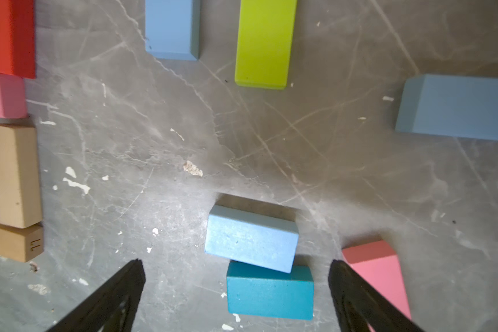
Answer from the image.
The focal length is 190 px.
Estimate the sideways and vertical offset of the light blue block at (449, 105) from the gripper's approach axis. Right 11.5 cm, up 6.6 cm
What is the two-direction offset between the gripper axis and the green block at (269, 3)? Right 1.9 cm, up 11.2 cm
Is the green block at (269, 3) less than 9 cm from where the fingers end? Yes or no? No
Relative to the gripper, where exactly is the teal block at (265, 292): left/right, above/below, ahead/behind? Right 2.3 cm, down 5.0 cm, forward 2.1 cm
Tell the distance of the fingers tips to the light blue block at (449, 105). 14.0 cm
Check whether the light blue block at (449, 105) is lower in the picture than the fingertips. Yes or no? No
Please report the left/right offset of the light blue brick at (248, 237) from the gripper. Right 1.0 cm
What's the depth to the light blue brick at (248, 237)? 13.1 cm
